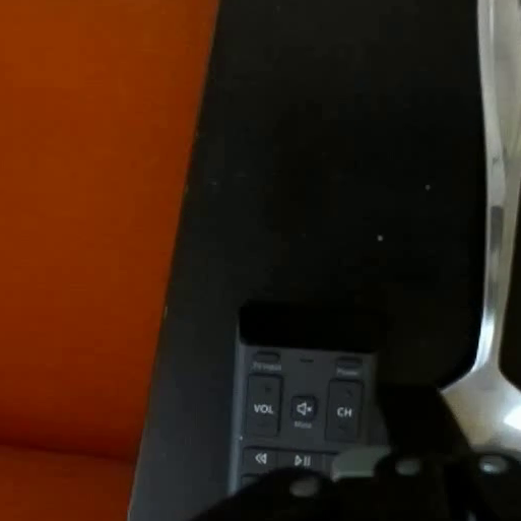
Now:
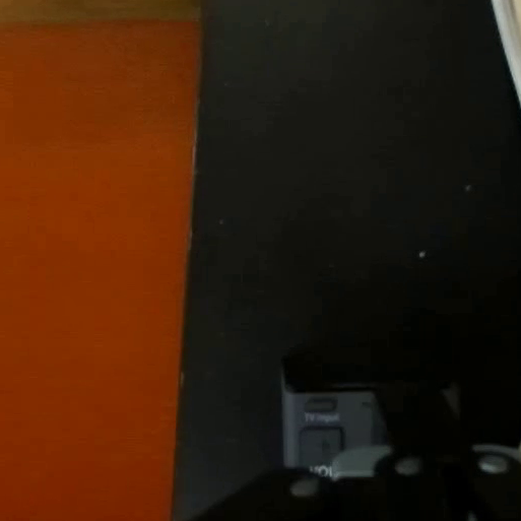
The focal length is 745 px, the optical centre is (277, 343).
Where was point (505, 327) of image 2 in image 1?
[436, 308]
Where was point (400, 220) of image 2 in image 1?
[366, 207]
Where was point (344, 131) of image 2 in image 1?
[331, 121]
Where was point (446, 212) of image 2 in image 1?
[405, 206]
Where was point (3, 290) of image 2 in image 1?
out of view
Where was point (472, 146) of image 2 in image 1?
[437, 153]
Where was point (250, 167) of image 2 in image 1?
[245, 138]
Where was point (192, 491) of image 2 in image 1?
[162, 401]
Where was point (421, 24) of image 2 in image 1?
[413, 37]
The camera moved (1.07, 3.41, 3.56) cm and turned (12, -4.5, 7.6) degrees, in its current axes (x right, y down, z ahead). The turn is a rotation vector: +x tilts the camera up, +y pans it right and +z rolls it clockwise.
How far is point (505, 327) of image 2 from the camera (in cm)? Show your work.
In image 1: (436, 308)
Lens distortion: small
Corrected for the turn = (436, 308) rotated by (-12, 4.5, -7.6) degrees = (504, 440)
Shift in y = 440 - 327 = 113 px
Pixels from centre = 440 - 343 = 97 px
Depth = (focal length * move down - pixels from centre * move ahead) / shift = (745 * 3.41 - 97 * 3.56) / 113 = (2540.45 - 345.32) / 113 = 2195.13 / 113 = 19.4 cm
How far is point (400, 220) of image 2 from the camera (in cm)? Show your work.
In image 1: (366, 207)
Lens distortion: small
Corrected for the turn = (366, 207) rotated by (-12, 4.5, -7.6) degrees = (416, 349)
Shift in y = 349 - 220 = 129 px
Pixels from centre = 349 - 343 = 6 px
Depth = (focal length * move down - pixels from centre * move ahead) / shift = (745 * 3.41 - 6 * 3.56) / 129 = (2540.45 - 21.36) / 129 = 2519.09 / 129 = 19.5 cm
